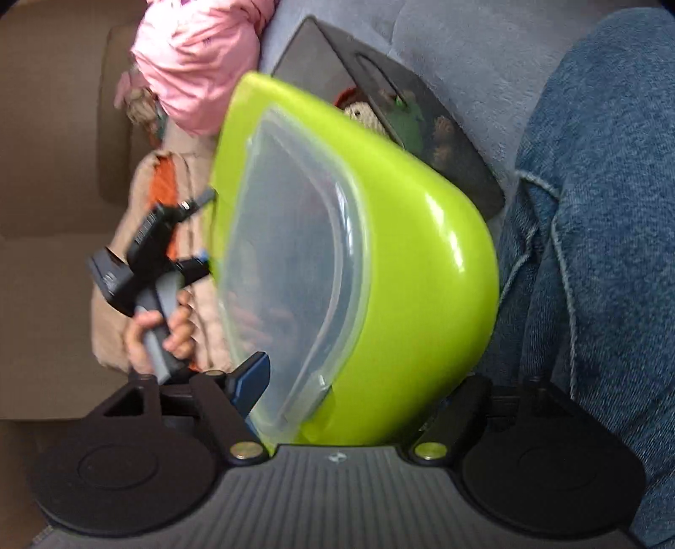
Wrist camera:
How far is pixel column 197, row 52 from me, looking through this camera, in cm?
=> I'd say 48.6 centimeters.
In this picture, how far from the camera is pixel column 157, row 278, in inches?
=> Approximately 12.4 inches.
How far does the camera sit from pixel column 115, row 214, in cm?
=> Depth: 252.8 centimeters.
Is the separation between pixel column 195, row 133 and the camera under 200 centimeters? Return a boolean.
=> true
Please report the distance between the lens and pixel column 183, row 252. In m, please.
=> It's 0.840 meters away.
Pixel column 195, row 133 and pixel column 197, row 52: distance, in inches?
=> Roughly 11.2 inches.
